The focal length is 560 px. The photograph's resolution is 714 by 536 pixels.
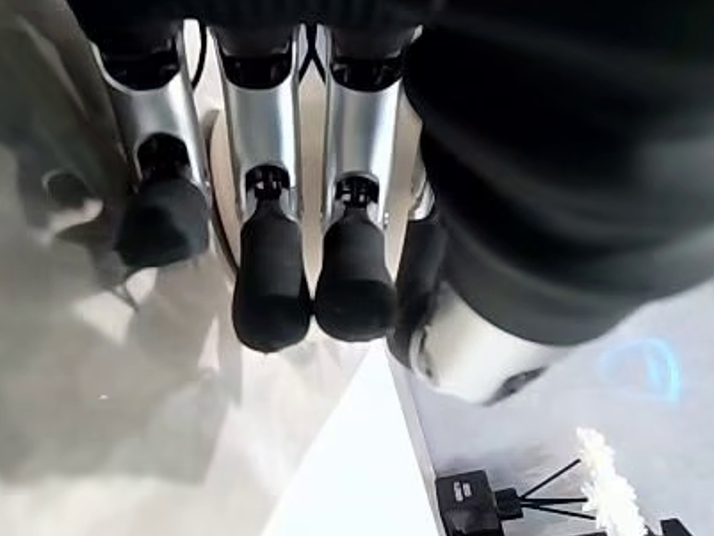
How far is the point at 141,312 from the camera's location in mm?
131

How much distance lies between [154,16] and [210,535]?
12.2 centimetres

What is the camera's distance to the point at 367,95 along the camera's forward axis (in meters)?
0.125

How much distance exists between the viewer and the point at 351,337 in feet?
0.411

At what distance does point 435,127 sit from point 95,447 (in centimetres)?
9.1

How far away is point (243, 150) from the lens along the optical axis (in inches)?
5.49

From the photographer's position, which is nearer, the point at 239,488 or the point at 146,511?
the point at 146,511

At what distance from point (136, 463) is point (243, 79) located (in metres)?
0.089

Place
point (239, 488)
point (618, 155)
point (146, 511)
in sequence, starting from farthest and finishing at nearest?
point (239, 488) → point (146, 511) → point (618, 155)

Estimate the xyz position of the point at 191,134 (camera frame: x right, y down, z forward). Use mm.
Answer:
(-37, -30, 123)

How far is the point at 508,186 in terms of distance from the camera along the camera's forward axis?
0.226 ft

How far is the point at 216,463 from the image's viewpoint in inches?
5.90

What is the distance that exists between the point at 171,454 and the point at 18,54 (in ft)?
0.311

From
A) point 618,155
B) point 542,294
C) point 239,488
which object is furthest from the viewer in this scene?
point 239,488

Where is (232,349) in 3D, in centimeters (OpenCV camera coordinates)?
(-3.9, 2.6, 17.2)

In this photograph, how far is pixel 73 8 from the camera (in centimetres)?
8.2

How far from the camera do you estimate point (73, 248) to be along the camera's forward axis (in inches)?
4.48

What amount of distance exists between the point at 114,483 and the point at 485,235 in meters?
0.090

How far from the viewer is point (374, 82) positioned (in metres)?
0.124

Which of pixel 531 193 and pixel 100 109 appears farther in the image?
pixel 100 109

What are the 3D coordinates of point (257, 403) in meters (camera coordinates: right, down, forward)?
(-0.033, 0.045, 0.180)

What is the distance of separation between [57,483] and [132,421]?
0.078ft

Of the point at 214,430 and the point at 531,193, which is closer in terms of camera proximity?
the point at 531,193
